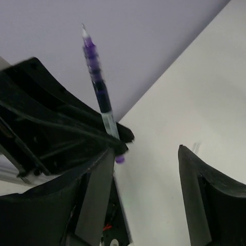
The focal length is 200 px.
How far across, left or right, is the pen located at <98, 92> from the jaws? A rough figure will do. Answer: For the pen located at <98, 92>: 4cm left.
How far forward of the tool tip is the pen located at <98, 92>, along the tool axis? A rough figure will do. Answer: 3cm or so.
